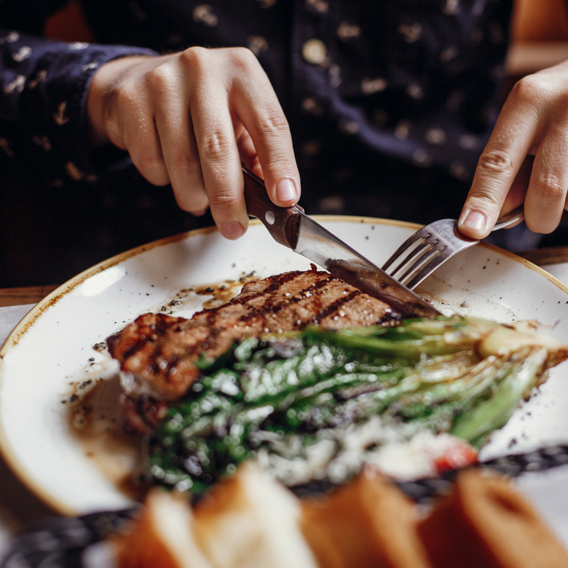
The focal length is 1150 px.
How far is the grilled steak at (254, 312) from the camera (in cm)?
58.2
